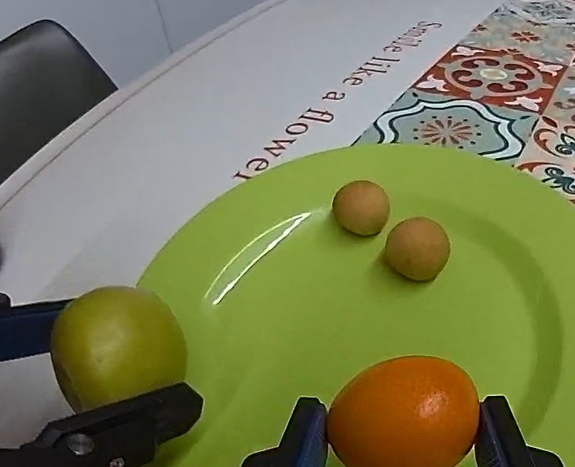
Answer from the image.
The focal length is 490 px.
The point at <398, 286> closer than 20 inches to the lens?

yes

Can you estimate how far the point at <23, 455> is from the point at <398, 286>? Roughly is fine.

~6 inches

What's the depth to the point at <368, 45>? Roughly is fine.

The camera is 17 inches from the point at <368, 45>.

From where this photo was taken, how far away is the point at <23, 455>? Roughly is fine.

Looks like 4 inches.

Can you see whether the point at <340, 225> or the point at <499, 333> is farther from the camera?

The more distant is the point at <340, 225>.

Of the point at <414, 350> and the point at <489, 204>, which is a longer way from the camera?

The point at <489, 204>, I'd say.

